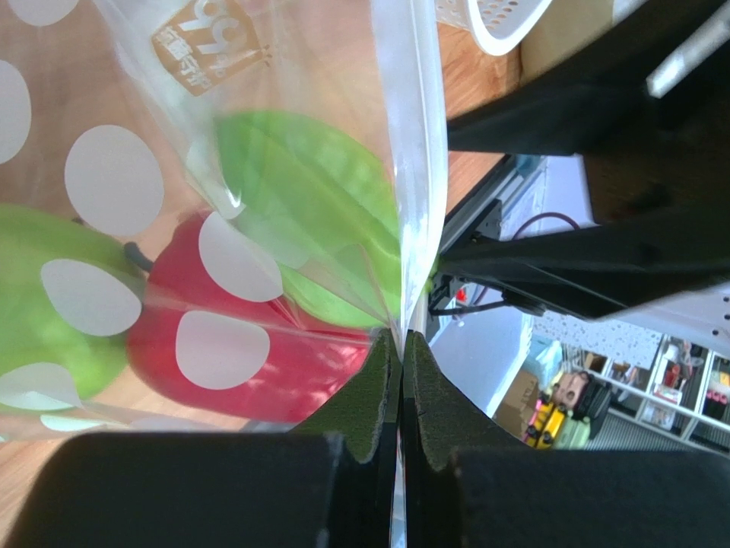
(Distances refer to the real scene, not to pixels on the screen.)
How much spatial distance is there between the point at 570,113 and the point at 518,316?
0.83 m

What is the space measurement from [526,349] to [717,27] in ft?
3.45

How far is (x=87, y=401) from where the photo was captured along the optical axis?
0.875 feet

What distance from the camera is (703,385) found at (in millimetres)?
3916

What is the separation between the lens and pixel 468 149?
23.0 cm

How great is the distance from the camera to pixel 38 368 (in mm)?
243

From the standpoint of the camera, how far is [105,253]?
9.87 inches

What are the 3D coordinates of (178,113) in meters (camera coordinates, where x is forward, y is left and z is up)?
(0.258, 0.094, 0.081)

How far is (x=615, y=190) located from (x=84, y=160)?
0.23 meters

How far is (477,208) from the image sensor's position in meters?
0.64

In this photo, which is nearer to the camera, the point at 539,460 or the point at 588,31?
the point at 539,460

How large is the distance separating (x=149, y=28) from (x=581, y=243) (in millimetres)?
214

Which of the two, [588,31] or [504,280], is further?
[588,31]

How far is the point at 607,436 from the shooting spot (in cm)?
397.7

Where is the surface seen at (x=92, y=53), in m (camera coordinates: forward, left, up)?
(0.223, 0.117, 0.095)

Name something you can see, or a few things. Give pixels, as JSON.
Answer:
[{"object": "zipper", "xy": [411, 194]}, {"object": "red pepper", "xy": [254, 355]}]

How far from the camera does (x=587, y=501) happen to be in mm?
29

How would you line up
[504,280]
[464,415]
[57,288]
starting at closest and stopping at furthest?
1. [464,415]
2. [504,280]
3. [57,288]
